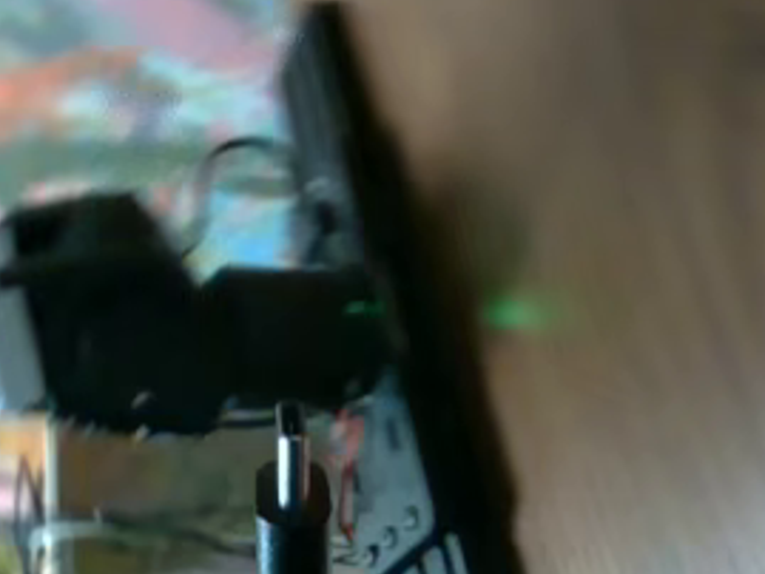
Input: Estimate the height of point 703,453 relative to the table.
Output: 0.0 centimetres
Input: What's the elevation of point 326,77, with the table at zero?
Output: 1.9 centimetres
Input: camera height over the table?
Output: 19.9 centimetres
